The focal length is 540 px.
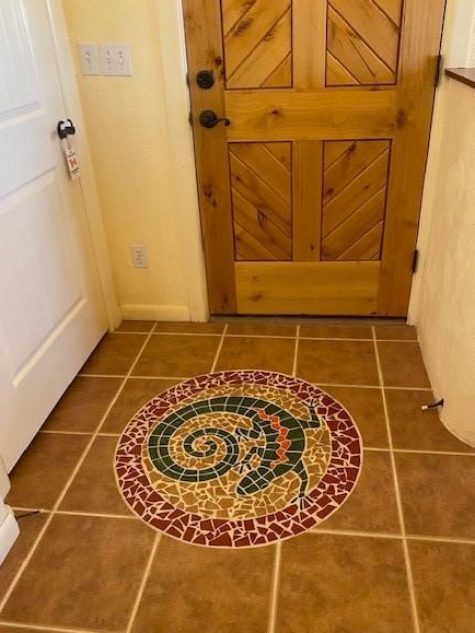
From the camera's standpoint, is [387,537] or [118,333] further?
[118,333]

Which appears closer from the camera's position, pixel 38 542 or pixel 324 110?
pixel 38 542

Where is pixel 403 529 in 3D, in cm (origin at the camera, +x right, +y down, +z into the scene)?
(47, 60, 151)

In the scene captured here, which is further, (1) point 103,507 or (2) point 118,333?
(2) point 118,333

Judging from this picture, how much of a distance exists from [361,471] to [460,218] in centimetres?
90

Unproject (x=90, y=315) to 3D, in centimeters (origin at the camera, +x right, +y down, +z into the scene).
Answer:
(-64, 0, 236)

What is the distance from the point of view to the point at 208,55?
6.79 feet

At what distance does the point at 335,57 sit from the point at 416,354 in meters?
1.22

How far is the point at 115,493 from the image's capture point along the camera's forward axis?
5.57 feet

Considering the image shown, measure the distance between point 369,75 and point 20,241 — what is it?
4.61 ft

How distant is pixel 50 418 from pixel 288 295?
1147 millimetres

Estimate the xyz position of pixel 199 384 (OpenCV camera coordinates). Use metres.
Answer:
(-0.15, 0.27, 2.17)

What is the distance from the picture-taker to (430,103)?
205 cm

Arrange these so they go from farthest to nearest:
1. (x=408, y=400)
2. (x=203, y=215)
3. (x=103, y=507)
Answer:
(x=203, y=215), (x=408, y=400), (x=103, y=507)

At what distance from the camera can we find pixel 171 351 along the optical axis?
94.5 inches

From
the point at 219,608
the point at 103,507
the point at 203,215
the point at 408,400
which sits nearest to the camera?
the point at 219,608

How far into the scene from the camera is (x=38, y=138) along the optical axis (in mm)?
1913

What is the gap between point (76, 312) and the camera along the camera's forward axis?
2237 mm

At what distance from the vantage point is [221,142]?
7.28ft

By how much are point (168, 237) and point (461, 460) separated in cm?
150

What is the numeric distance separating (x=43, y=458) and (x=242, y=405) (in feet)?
2.36

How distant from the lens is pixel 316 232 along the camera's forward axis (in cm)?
234

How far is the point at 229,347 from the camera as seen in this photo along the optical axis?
94.7 inches
